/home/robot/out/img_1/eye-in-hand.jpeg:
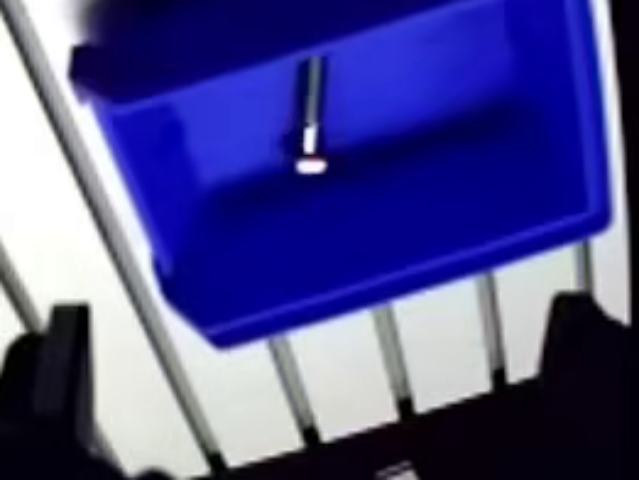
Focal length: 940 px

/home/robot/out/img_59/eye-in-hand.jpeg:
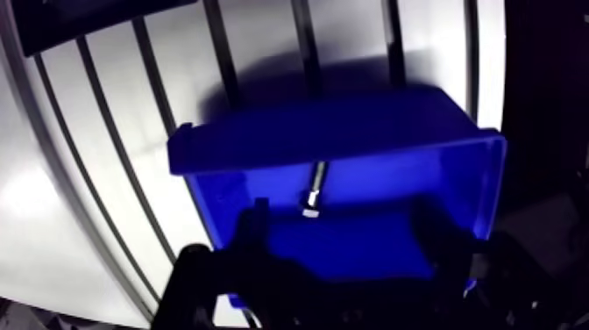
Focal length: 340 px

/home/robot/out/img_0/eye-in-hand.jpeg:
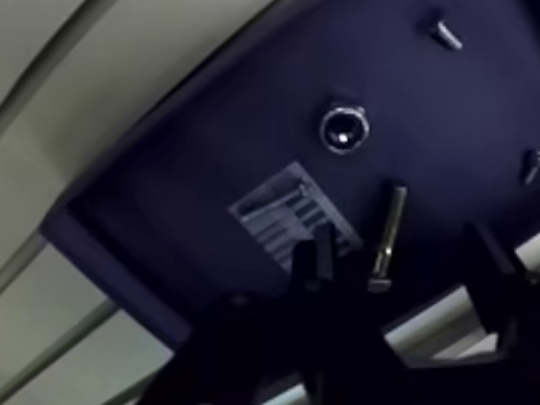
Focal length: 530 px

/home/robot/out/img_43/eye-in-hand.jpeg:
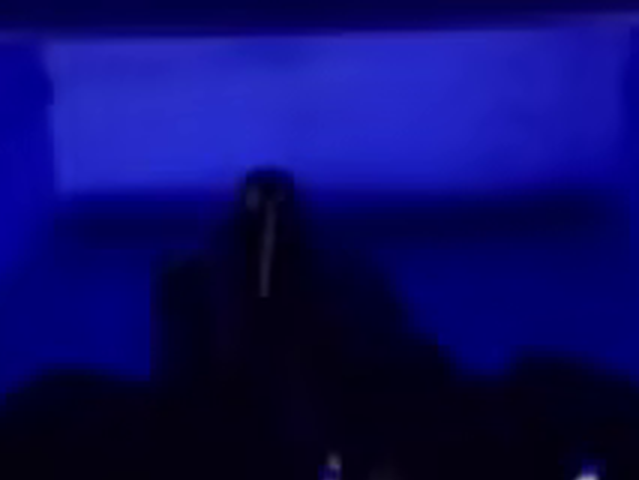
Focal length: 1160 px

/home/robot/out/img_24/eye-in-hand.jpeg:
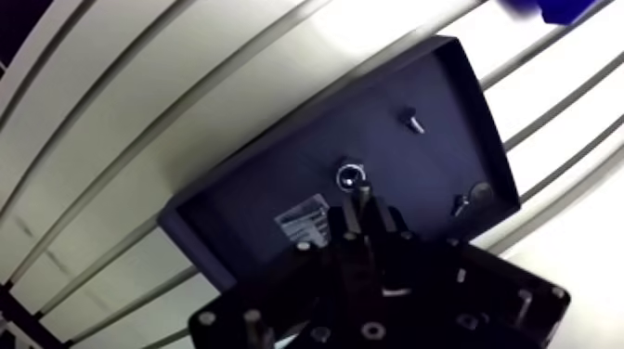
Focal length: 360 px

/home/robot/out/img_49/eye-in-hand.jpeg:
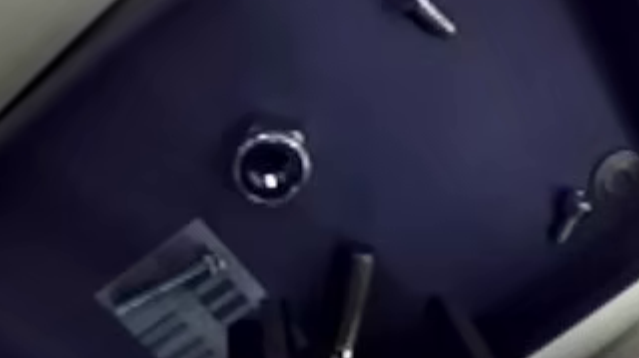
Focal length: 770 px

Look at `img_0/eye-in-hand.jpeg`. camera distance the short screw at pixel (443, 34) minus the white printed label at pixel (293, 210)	-0.044 meters
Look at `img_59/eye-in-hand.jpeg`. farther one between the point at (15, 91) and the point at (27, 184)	the point at (27, 184)
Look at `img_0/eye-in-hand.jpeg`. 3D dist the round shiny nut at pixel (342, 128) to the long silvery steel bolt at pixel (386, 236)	0.050 meters
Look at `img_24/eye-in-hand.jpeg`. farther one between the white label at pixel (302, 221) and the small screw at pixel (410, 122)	the white label
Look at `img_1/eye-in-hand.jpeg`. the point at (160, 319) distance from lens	0.420 meters
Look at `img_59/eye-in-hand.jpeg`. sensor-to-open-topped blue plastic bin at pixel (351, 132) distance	0.151 meters
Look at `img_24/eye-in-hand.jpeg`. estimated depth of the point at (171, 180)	0.236 meters
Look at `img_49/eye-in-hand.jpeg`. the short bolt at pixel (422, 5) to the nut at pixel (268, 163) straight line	0.051 meters
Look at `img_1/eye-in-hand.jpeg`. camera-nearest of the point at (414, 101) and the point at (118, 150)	the point at (118, 150)
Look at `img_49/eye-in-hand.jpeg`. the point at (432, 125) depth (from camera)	0.188 meters
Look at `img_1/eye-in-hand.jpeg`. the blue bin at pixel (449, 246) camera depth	0.336 meters
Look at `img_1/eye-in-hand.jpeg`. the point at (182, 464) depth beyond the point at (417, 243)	0.126 meters
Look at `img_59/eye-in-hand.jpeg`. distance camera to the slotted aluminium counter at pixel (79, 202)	0.270 meters
